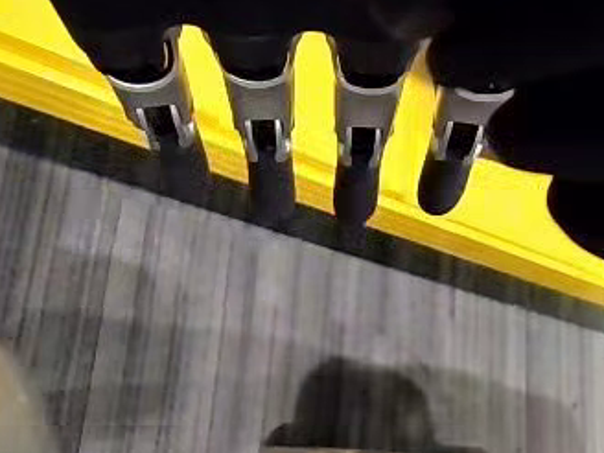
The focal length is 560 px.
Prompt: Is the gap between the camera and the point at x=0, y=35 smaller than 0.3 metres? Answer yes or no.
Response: No.

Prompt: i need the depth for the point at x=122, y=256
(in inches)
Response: About 23.0 inches.

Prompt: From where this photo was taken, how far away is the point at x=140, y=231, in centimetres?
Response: I'd estimate 59.8 centimetres.

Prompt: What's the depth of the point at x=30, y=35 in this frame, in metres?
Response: Close to 0.386 metres.

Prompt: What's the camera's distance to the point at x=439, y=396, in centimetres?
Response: About 68.8 centimetres.

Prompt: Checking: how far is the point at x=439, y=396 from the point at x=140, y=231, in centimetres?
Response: About 41.1 centimetres apart.

